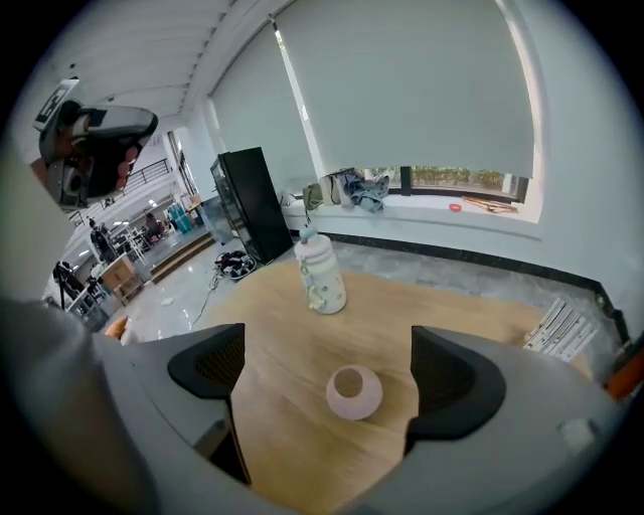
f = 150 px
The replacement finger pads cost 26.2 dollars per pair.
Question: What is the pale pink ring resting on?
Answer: the wooden table

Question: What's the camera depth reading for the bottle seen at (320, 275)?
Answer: 258 millimetres

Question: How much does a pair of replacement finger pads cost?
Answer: 26.2 dollars

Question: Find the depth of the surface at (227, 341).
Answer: 80 millimetres

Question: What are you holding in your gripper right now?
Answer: nothing

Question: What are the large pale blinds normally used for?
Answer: blocking light from the windows

